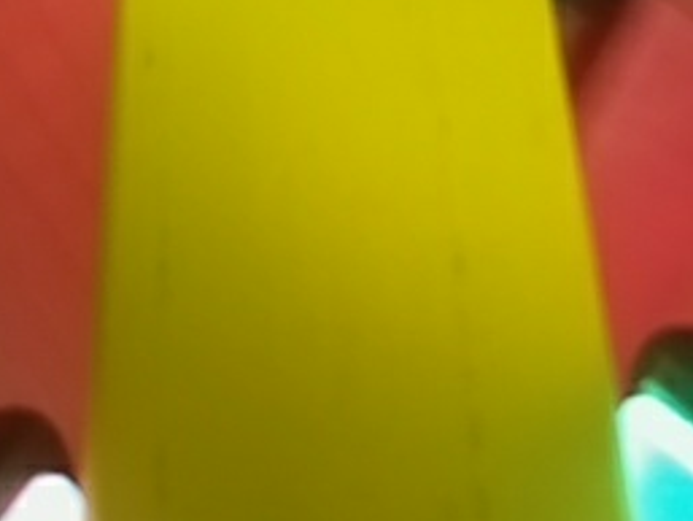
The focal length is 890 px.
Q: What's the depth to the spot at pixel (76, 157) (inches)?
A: 4.8 inches
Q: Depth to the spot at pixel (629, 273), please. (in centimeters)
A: 11.4 centimeters
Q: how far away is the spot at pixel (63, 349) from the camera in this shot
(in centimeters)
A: 12.4 centimeters
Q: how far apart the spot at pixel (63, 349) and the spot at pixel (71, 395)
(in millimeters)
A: 6 millimeters
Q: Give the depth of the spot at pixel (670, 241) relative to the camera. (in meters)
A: 0.115 meters
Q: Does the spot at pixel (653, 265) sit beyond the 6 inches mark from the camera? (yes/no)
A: no
